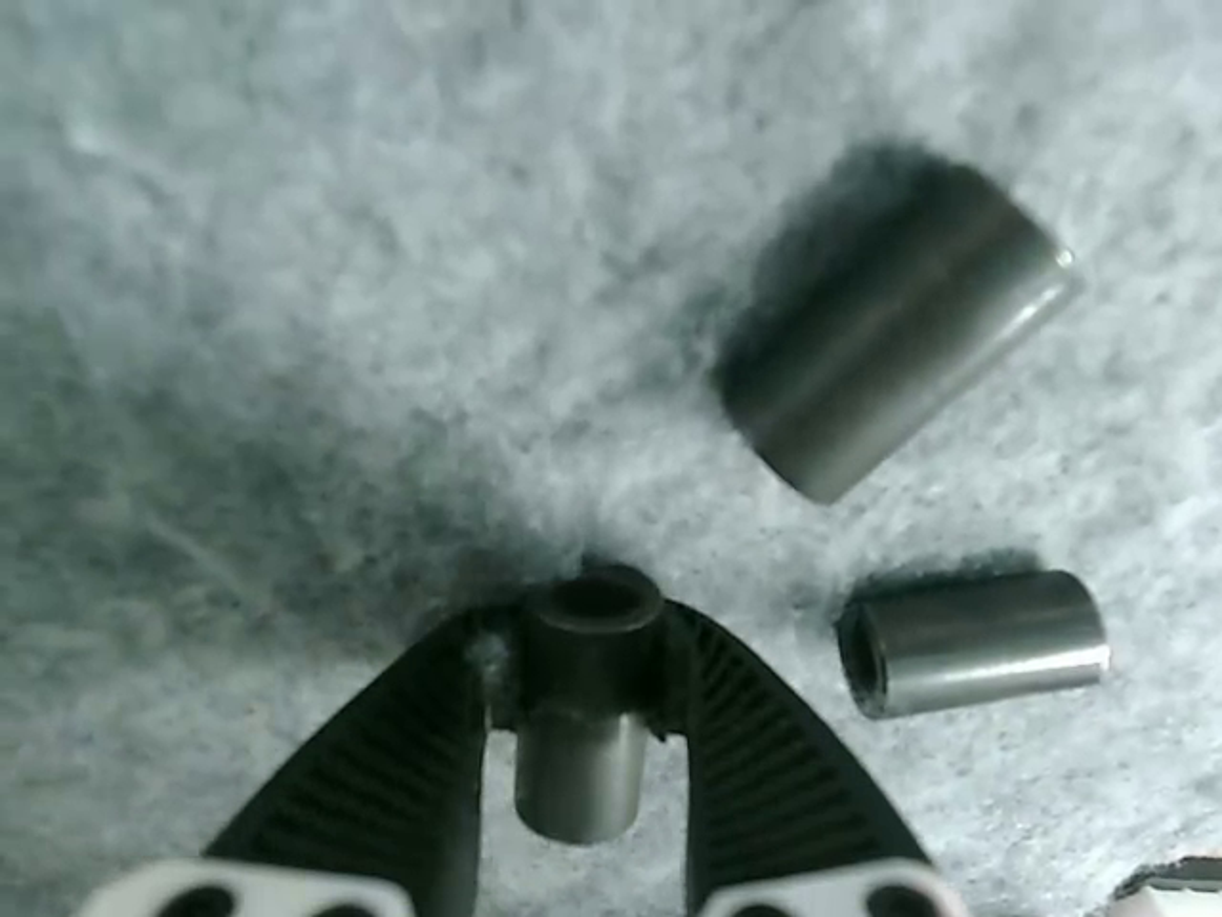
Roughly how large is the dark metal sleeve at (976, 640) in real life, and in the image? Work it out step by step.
Real span ≈ 3.6 cm
Endpoints: (842, 662), (1100, 620)
Apparent span = √((1100 - 842)² + (662 - 620)²) = 261 px
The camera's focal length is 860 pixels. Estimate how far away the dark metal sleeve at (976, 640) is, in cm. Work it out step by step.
Depth = focal length · real span / apparent span = 860 · 3.6 / 261 = 11.9 cm
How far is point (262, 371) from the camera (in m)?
0.089
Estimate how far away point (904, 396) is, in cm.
8.7
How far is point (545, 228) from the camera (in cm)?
8.5
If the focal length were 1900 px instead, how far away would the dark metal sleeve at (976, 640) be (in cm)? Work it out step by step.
Depth = focal length · real span / apparent span = 1900 · 3.6 / 261 = 26.2 cm
